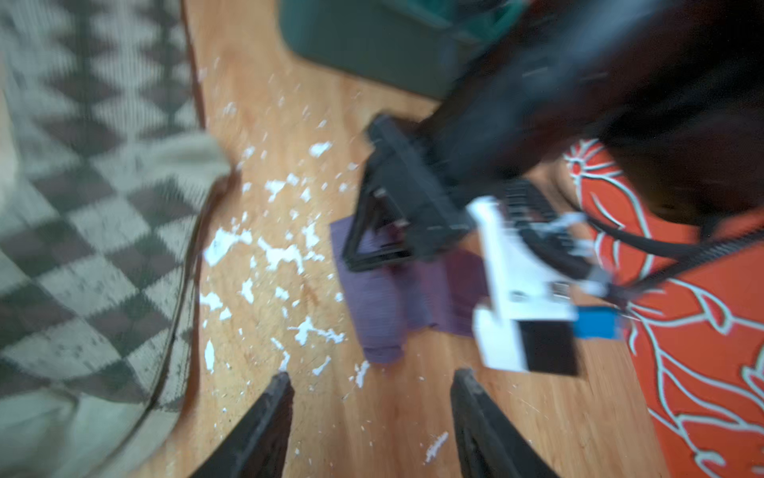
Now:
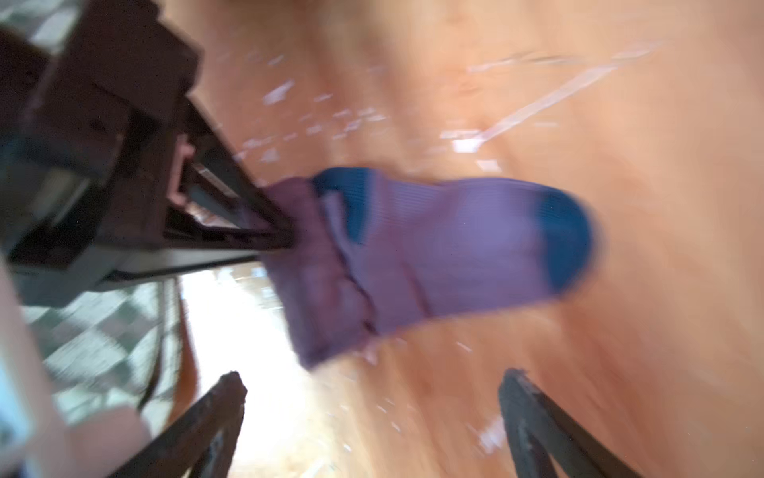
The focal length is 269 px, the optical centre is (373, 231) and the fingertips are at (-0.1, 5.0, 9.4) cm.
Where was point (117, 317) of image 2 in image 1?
[121, 311]
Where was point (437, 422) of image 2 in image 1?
[400, 440]
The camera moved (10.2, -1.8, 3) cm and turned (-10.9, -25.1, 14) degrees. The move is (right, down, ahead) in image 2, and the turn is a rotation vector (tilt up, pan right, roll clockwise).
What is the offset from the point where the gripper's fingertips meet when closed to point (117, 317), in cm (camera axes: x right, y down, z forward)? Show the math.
Match in image 1: (121, 311)
Lens distortion: small
With the camera's turn undone = (121, 311) rotated by (10.9, 25.1, -14) degrees = (304, 277)
Disparity in x = 304 - 117 = 187 px
Pixels from centre = 304 - 373 = -69 px
Depth = (focal length * move right - pixels from centre * move ahead) / disparity = (269 * 10.2 - (-69) * 3) / 187 = (2743.8 - (-207)) / 187 = 2950.8 / 187 = 15.8 cm
Right of the camera ~ -15.0 cm
Down from the camera ~ 4.8 cm
From the fingertips = (right, down, depth) - fingertips = (-15.0, 4.8, 15.8) - (-0.1, 5.0, 9.4) = (-14.9, -0.2, 6.4) cm
Would closing now pinch that exact spot? no
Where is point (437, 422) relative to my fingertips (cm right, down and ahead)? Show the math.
Match in image 1: (400, 440)
Lens distortion: small
With the camera's turn undone = (400, 440) rotated by (10.9, 25.1, -14) degrees = (571, 370)
Disparity in x = 571 - 437 = 134 px
Pixels from centre = 571 - 373 = 198 px
Depth = (focal length * move right - pixels from centre * move ahead) / disparity = (269 * 10.2 - 198 * 3) / 134 = (2743.8 - 594) / 134 = 2149.8 / 134 = 16.0 cm
Right of the camera ~ 3.9 cm
Down from the camera ~ 10.7 cm
From the fingertips = (right, down, depth) - fingertips = (3.9, 10.7, 16.0) - (-0.1, 5.0, 9.4) = (4.0, 5.7, 6.6) cm
Would closing now pinch that exact spot? no
